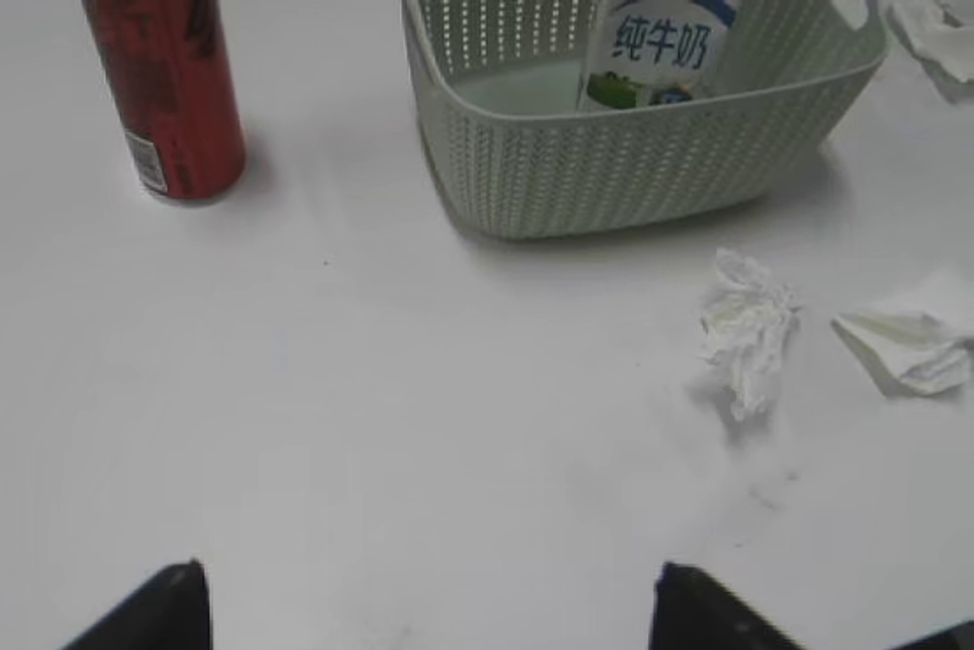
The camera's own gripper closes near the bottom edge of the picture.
Centering the tool tip on the milk located at (657, 44) calls for a sideways translation of 118 mm to the right.
The range from the camera to the basket located at (640, 150) is 380 mm.
The gripper's vertical error to the milk located at (657, 44), expressed in its own frame, is 86 mm up.
The lateral move that lines the hand up with the basket located at (640, 150) is 95 mm to the right.
